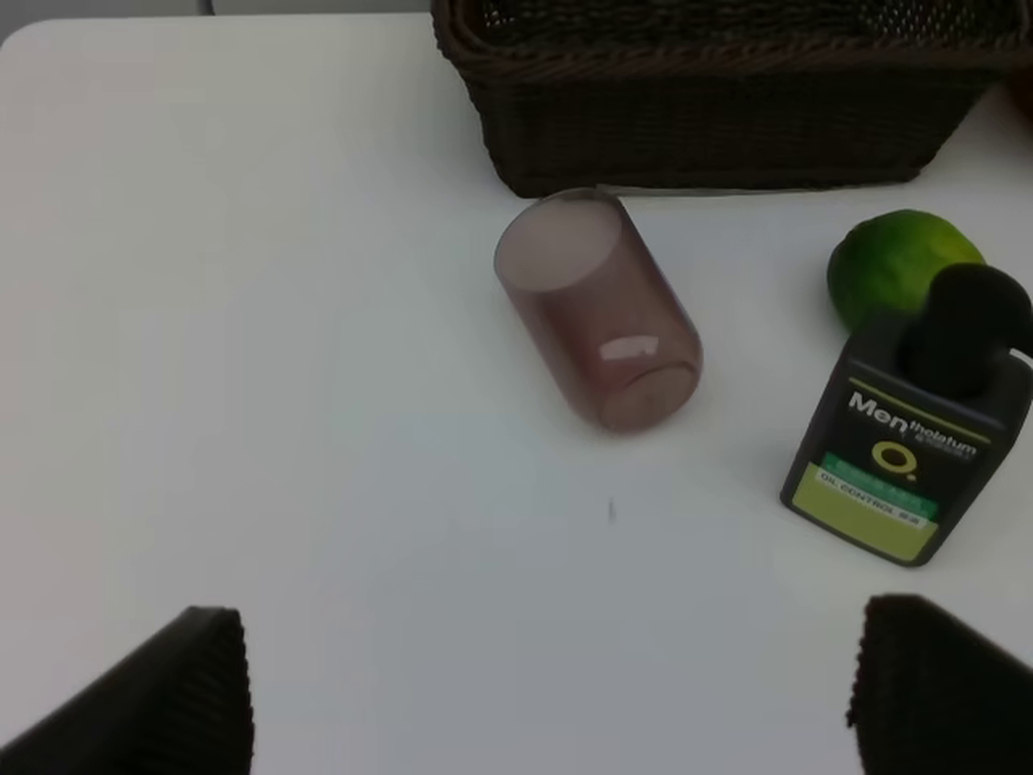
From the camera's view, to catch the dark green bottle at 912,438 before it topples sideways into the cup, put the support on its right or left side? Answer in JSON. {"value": "left"}
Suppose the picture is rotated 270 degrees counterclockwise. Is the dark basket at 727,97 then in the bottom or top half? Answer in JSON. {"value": "bottom"}
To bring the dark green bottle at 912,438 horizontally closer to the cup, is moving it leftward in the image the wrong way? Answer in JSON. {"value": "no"}
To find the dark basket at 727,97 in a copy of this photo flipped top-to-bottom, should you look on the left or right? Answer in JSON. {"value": "right"}
